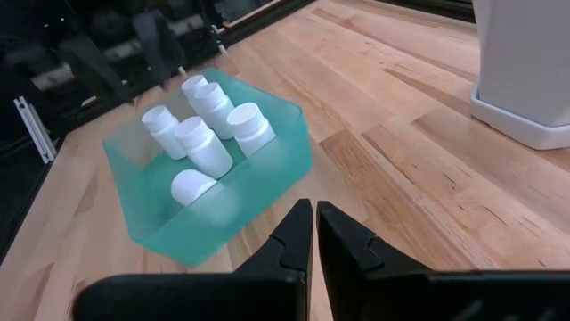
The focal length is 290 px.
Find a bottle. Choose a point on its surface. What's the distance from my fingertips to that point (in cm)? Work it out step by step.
Where the fingertips would meet: at (318, 210), depth ≈ 10.9 cm
Bottle: at (207, 152), depth ≈ 31.3 cm
Ahead = object depth - fingertip depth = 31.3 - 10.9 = 20.4 cm
Right of the fingertips ≈ -10.2 cm
Down from the fingertips ≈ -2.9 cm
Straight-line distance = √(ahead² + right² + down²) = √(20.4² + (-10.2)² + (-2.9)²) = 23.0 cm
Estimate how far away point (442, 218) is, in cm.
21.7
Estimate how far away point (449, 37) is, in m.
0.389
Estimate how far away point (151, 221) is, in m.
0.303
